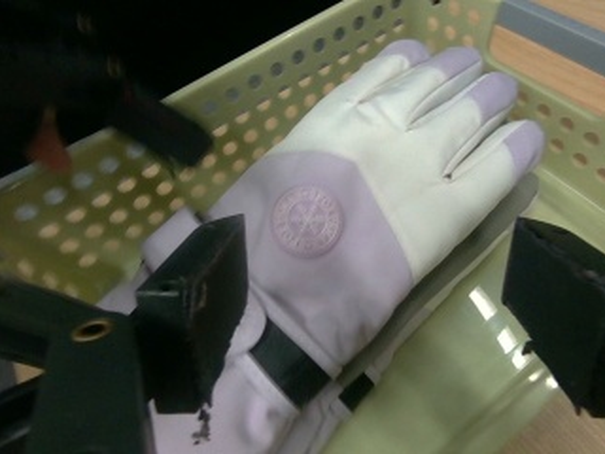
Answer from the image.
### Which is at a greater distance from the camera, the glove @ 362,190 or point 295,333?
The glove @ 362,190 sits farther back.

